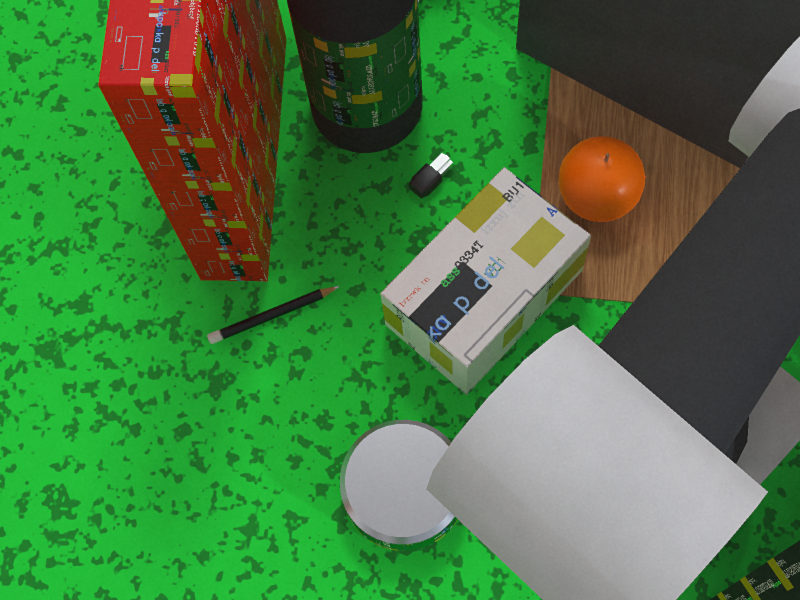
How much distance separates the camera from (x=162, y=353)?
904mm

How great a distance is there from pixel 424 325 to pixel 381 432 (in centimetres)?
7.9

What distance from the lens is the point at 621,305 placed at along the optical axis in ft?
2.958

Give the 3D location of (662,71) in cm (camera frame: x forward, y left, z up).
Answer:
(88.7, -18.9, 16.4)

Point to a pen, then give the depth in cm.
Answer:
(269, 314), 90.3 cm

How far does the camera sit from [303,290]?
3.006 feet

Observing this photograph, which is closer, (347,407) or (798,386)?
(798,386)

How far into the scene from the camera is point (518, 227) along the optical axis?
2.798 feet

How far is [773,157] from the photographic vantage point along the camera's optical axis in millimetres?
638

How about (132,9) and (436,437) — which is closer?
(132,9)

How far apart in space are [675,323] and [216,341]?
443 mm

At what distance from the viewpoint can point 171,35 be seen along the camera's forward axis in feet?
2.187

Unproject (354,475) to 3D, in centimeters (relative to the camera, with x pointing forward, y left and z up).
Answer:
(83.0, 3.1, -11.8)

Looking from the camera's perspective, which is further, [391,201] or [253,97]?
[391,201]

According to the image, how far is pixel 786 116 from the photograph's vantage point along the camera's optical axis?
2.245ft

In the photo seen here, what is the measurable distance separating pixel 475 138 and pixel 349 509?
30.9cm

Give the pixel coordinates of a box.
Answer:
(203,120)

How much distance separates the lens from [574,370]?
0.489m

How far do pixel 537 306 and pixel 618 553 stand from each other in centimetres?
41.5
